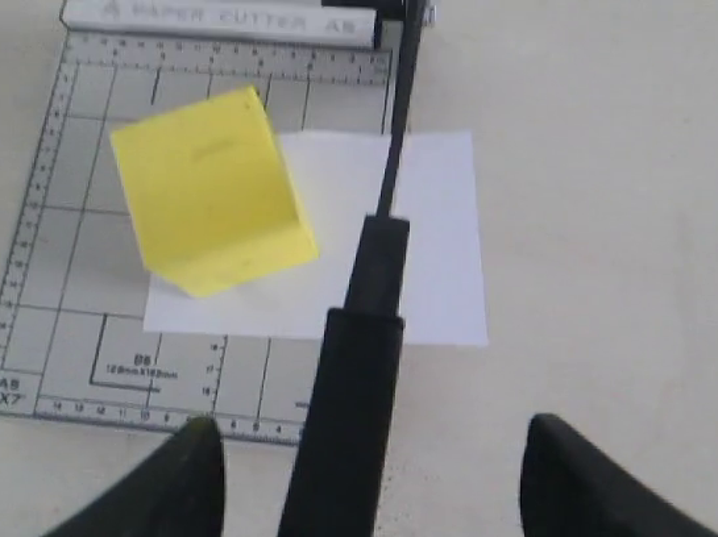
> How far does the TCP still need to travel forward to reach the level of the paper @ (438, 252)?
About 8.7 inches, forward only.
> What side-to-side motion aligns the claw with the paper @ (438, 252)?
Maybe 1.4 inches to the right.
> How far ahead of your fingertips is the raised cutter blade @ (353, 370), counting only the way the gripper faces?
0.9 inches or so.
